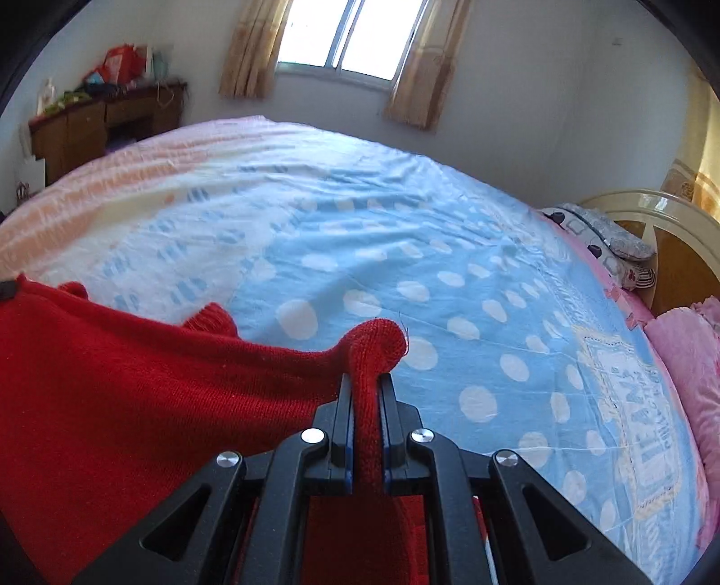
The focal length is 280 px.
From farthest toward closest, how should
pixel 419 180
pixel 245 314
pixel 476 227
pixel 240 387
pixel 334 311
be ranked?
1. pixel 419 180
2. pixel 476 227
3. pixel 334 311
4. pixel 245 314
5. pixel 240 387

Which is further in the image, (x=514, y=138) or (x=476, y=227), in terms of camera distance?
(x=514, y=138)

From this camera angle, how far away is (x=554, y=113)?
4.086 feet

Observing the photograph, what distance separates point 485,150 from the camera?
1527mm

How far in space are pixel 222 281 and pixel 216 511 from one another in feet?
0.56

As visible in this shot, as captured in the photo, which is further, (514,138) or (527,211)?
(514,138)

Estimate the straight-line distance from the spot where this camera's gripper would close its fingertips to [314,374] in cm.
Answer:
2.7

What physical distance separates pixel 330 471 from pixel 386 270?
0.21 m

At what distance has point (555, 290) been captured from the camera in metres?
0.36

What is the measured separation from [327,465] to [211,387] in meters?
0.08

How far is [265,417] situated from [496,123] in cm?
205.3

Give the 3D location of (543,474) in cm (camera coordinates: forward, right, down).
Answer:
(13.5, 12.4, 11.3)

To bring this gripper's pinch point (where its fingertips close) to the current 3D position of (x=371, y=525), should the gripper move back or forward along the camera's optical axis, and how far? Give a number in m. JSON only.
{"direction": "back", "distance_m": 0.047}

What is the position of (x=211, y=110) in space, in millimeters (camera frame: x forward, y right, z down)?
(1386, -1096, -1447)

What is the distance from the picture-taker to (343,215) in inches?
12.68

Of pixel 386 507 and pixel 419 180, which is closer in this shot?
pixel 386 507

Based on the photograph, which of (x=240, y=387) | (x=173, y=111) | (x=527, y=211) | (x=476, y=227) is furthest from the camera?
(x=173, y=111)

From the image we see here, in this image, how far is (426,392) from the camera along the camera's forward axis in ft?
0.56

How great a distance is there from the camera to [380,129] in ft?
5.05

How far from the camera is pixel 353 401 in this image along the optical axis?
0.10m

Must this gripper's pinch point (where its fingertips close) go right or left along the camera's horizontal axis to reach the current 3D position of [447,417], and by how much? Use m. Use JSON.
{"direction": "right", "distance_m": 0.052}

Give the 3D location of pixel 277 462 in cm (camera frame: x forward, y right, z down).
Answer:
(6.2, -2.2, 3.9)

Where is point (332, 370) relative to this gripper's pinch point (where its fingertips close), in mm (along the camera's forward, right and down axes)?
(5, -16, -7)

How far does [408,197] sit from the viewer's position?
457mm

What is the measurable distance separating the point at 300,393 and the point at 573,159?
83.37 inches

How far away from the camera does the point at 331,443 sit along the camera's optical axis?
73 millimetres

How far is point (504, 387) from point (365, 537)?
0.15 metres
